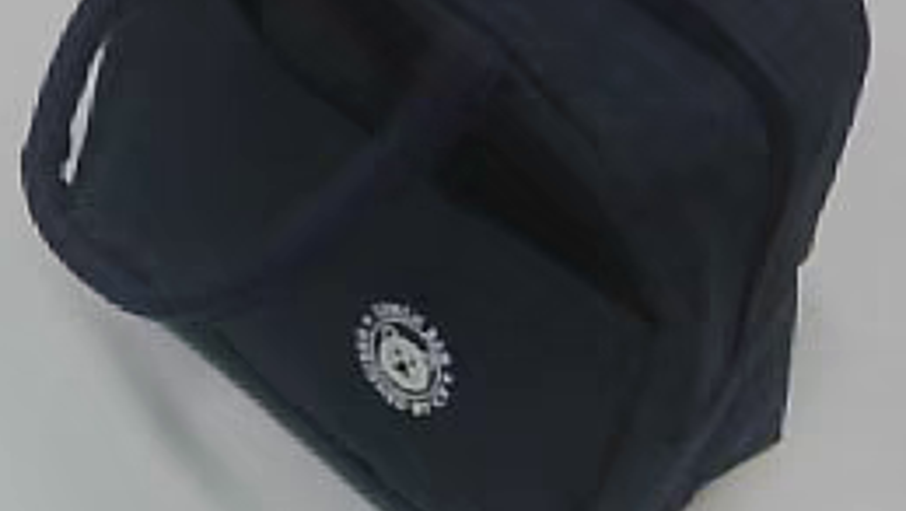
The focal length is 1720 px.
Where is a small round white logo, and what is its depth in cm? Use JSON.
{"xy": [404, 358], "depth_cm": 46.0}
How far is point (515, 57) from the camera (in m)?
0.376
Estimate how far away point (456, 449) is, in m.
0.467
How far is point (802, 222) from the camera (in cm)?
42.7
